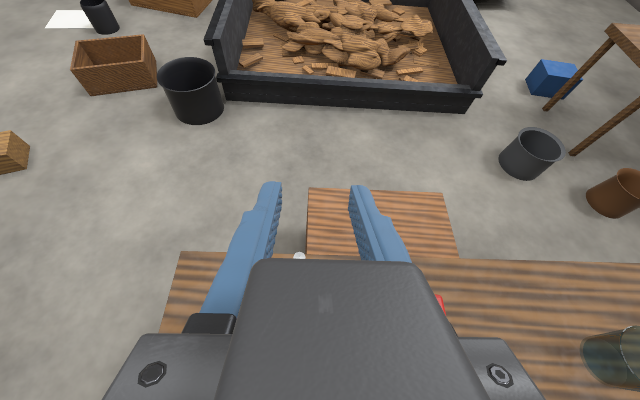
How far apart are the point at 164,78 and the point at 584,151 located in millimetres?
2817

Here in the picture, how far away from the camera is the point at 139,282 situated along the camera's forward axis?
1.27 metres

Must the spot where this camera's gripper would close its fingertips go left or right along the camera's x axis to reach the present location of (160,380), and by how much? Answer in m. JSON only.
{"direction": "left", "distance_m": 0.027}

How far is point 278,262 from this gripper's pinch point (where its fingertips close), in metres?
0.12

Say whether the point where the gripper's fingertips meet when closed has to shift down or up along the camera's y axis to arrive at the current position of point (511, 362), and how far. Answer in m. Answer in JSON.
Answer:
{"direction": "down", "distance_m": 0.037}

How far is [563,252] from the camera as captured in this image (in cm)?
150.0

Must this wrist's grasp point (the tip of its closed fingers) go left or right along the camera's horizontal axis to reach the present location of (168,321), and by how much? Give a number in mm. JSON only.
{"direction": "left", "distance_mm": 282}

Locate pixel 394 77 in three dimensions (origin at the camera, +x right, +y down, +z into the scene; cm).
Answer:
(54.1, -88.9, 200.2)

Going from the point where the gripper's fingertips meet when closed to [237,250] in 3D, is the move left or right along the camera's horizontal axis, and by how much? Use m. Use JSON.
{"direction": "left", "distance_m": 0.028}

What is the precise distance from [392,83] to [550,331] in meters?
1.64

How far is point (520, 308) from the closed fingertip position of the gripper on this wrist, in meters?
0.63

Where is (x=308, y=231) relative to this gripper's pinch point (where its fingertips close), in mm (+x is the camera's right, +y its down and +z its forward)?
(-39, 117, 834)

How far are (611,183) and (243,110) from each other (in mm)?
2269

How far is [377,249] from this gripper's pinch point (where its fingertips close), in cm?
6.9

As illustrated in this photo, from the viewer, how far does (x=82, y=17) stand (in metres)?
2.31

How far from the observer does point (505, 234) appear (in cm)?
153.2

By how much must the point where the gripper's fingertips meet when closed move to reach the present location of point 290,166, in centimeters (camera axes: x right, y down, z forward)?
(-17.6, -20.0, 150.2)

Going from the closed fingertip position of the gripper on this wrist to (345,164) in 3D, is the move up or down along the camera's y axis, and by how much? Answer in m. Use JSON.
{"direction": "up", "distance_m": 0.217}

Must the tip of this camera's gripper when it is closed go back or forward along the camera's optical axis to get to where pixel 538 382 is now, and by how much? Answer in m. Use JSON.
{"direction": "forward", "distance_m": 0.341}

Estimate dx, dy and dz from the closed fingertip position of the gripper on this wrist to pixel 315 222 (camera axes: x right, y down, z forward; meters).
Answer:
(-0.014, 0.086, 0.855)
